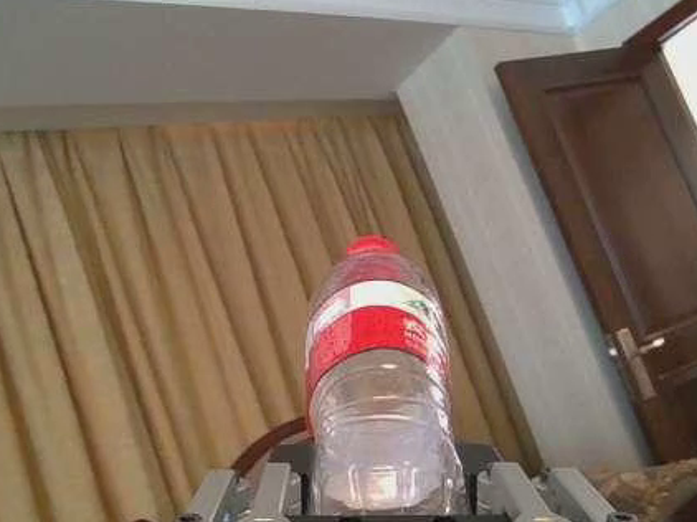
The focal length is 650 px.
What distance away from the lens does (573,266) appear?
7.274 feet

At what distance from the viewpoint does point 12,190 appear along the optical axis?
7.225 feet

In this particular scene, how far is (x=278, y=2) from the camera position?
2048 millimetres

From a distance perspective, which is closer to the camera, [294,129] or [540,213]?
[540,213]

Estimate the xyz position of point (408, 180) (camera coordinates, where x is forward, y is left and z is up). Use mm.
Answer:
(3208, -294, 386)

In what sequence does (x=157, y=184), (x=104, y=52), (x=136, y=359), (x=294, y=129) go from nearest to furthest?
1. (x=104, y=52)
2. (x=136, y=359)
3. (x=157, y=184)
4. (x=294, y=129)

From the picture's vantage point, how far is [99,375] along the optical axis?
2093 mm

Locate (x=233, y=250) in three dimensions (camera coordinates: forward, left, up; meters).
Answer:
(2.596, 0.455, 0.039)

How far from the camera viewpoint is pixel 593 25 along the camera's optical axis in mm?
2847

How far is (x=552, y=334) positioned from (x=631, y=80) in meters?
1.039

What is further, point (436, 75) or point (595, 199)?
point (436, 75)

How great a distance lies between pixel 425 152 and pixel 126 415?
60.76 inches

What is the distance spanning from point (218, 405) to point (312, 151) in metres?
1.258

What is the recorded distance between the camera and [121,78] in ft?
6.998

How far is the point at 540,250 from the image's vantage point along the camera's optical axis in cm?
232.9

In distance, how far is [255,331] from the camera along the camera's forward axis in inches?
98.98

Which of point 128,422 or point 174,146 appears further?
point 174,146

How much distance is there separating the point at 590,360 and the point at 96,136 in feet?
6.481

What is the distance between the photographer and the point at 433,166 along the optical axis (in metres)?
2.693

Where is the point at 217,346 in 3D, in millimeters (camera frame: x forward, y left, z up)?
(2409, 489, -319)

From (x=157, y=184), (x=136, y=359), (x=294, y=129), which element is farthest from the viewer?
(x=294, y=129)

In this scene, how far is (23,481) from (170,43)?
4.578ft

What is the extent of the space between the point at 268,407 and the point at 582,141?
1500mm
